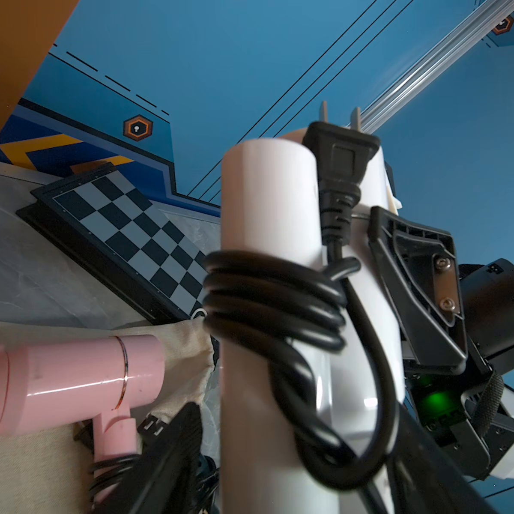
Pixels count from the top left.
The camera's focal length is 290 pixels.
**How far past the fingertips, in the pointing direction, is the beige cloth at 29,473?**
About 6.8 cm.

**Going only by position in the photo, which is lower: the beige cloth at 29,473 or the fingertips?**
In the photo, the beige cloth at 29,473 appears lower than the fingertips.

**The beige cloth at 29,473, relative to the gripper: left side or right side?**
Should be left.

